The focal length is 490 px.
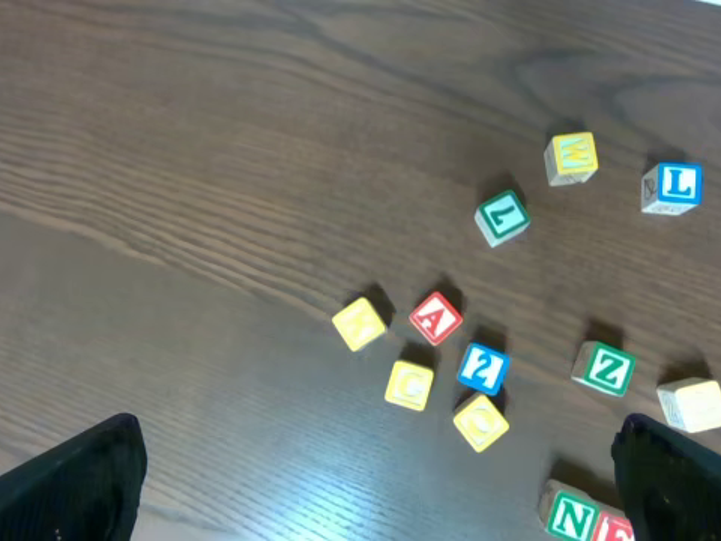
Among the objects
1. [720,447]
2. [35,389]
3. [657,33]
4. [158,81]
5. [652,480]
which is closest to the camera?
[652,480]

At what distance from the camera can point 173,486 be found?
1.306 ft

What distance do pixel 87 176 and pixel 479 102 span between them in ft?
1.171

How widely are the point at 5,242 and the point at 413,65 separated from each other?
1.323 feet

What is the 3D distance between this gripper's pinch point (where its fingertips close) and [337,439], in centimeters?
30.8

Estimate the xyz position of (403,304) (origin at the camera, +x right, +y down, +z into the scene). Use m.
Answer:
(0.035, 0.027, 0.394)

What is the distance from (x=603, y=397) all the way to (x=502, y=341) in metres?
0.085

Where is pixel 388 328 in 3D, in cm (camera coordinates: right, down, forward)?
(2.3, 4.6, 39.2)

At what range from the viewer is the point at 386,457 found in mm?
378

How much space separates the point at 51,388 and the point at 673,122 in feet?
1.860

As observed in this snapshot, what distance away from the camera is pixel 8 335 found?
438 mm

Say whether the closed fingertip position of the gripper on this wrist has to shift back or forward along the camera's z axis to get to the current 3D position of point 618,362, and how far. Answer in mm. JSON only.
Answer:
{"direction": "forward", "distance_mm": 242}

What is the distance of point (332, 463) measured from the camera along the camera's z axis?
0.383m

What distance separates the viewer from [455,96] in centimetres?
41.4

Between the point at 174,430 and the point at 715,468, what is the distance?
40.7 cm

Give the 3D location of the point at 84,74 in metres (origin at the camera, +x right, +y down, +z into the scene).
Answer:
(-0.262, -0.187, 0.468)

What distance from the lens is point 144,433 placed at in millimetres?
407

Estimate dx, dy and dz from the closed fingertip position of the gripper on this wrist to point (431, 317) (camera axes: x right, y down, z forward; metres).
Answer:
(0.051, 0.001, 0.264)

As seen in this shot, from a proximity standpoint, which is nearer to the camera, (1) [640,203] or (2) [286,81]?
(1) [640,203]

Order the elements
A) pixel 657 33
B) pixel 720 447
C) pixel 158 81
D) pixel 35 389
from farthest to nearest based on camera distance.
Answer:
pixel 158 81, pixel 35 389, pixel 657 33, pixel 720 447

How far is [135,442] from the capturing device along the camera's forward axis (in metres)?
0.098

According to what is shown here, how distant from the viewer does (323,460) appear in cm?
38.5

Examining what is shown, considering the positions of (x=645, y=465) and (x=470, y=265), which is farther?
(x=470, y=265)

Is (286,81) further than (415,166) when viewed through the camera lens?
Yes

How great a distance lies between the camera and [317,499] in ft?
1.249

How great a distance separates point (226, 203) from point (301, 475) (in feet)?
0.770

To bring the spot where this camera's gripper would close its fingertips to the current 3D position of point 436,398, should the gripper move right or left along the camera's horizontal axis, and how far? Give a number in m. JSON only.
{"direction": "right", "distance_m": 0.058}
